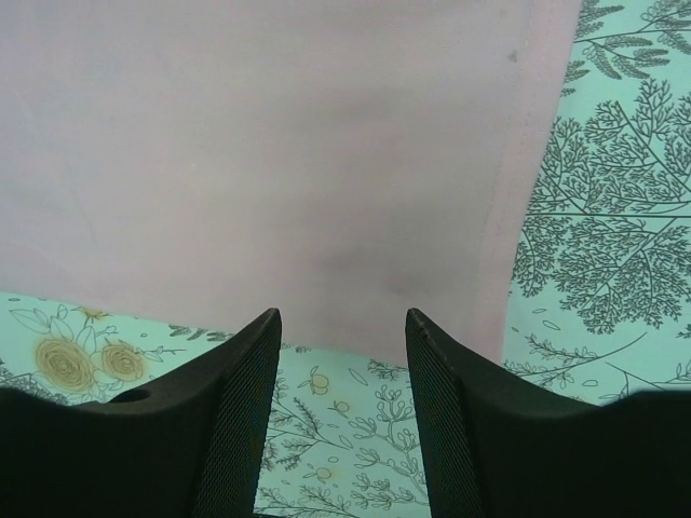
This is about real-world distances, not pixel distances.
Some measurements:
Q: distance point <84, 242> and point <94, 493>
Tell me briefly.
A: The distance of point <84, 242> from point <94, 493> is about 21.0cm.
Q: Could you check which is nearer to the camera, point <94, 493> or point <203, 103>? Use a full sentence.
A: In this photo, of point <94, 493> and point <203, 103>, the one closer to the camera is point <94, 493>.
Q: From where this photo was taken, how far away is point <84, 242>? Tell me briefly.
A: Looking through the camera, point <84, 242> is about 22.2cm away.
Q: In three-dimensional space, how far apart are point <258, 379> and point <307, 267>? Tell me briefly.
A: Point <258, 379> and point <307, 267> are 10.1cm apart.
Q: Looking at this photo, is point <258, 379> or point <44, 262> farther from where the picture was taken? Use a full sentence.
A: Of the pair point <258, 379> and point <44, 262>, the one farther out is point <44, 262>.
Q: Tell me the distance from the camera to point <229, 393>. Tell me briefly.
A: Along the camera's viewing axis, point <229, 393> is 8.4cm out.
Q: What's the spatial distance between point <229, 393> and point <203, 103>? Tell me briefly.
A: Point <229, 393> and point <203, 103> sit about 14.5cm from each other.
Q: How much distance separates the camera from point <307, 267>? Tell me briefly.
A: Along the camera's viewing axis, point <307, 267> is 20.7cm out.
